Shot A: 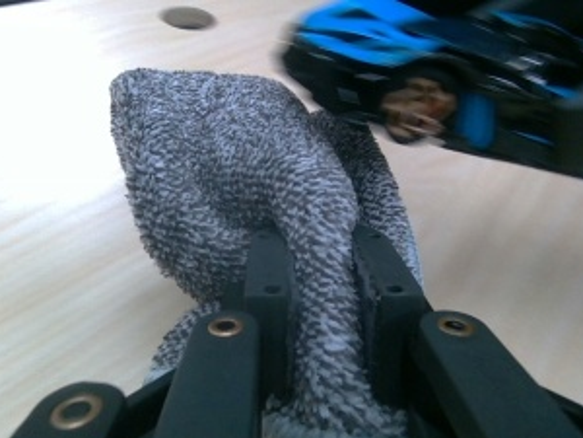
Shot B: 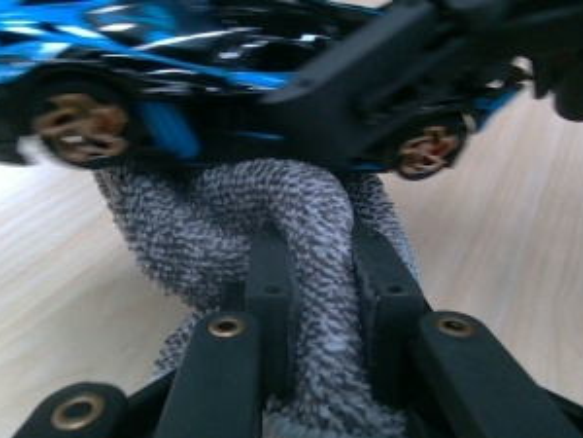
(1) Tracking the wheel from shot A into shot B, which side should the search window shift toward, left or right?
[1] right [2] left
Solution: [2]
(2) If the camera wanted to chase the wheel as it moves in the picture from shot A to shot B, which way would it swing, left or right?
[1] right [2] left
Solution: [2]
